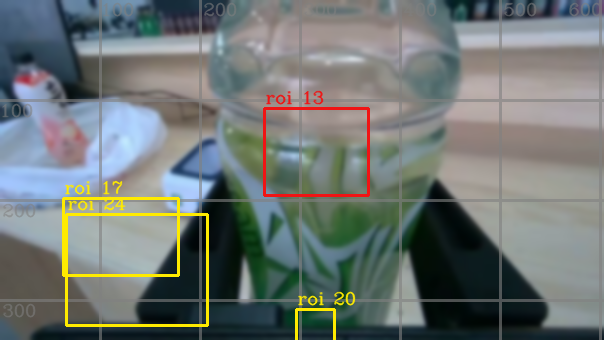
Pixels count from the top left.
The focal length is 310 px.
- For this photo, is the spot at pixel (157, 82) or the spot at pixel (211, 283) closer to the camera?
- The spot at pixel (211, 283).
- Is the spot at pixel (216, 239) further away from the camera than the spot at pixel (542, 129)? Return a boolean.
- False
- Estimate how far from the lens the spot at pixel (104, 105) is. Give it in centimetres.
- 65.0 cm.
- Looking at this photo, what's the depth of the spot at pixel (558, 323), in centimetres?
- 26.0 cm.
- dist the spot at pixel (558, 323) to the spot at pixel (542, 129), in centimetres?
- 36.6 cm.
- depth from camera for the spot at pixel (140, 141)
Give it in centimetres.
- 54.3 cm.
